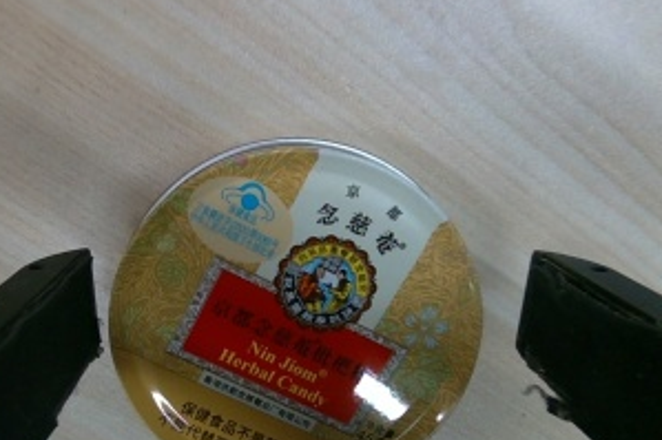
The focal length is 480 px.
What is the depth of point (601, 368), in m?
0.072
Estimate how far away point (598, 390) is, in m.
0.072
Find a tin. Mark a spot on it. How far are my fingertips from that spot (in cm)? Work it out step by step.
Where the fingertips would meet: pixel (300, 266), depth ≈ 11.2 cm
Tin: pixel (293, 312), depth ≈ 8.9 cm
Forward = object depth − fingertip depth = 8.9 − 11.2 = -2.3 cm
Right of the fingertips ≈ -0.3 cm
Down from the fingertips ≈ 0.7 cm
Straight-line distance = √(forward² + right² + down²) = √((-2.3)² + (-0.3)² + 0.7²) = 2.4 cm
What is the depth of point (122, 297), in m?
0.089
